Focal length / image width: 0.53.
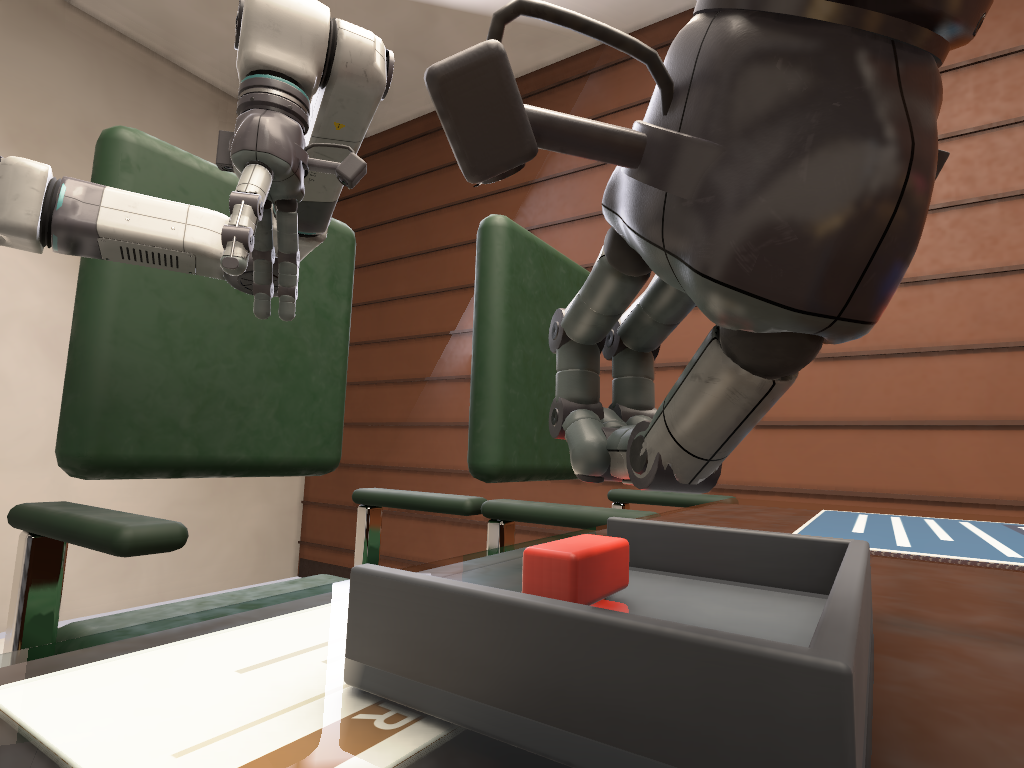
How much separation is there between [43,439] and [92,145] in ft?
4.807

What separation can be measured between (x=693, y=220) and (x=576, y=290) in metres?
1.403

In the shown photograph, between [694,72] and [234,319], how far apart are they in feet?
3.636

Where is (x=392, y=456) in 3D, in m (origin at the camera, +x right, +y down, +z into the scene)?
(-0.714, 0.433, 3.354)

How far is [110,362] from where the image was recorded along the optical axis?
2.936ft

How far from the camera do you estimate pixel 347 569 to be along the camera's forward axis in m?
3.430

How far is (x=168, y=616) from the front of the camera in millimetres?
892

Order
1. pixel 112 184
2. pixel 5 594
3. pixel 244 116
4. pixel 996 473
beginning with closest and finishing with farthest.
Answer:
pixel 244 116, pixel 112 184, pixel 996 473, pixel 5 594

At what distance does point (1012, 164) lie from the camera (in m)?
1.933

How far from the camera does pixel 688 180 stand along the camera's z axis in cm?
12.0

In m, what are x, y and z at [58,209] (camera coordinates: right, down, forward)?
(-0.552, -0.212, 0.683)

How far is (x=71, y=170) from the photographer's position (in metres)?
2.729

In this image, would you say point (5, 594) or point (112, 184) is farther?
point (5, 594)

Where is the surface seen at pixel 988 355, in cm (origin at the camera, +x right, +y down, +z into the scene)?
(161.7, -9.7, 190.6)

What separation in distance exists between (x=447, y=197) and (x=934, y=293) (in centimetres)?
246.5

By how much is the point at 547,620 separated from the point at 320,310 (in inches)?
47.55

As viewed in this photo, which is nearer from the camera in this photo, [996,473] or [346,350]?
[346,350]

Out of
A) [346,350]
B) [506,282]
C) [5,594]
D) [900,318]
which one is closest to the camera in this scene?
[506,282]

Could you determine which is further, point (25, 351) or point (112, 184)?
point (25, 351)

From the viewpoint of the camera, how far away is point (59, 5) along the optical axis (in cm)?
271.4

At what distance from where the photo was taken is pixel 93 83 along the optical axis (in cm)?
282.2

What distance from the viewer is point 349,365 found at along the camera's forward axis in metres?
3.661
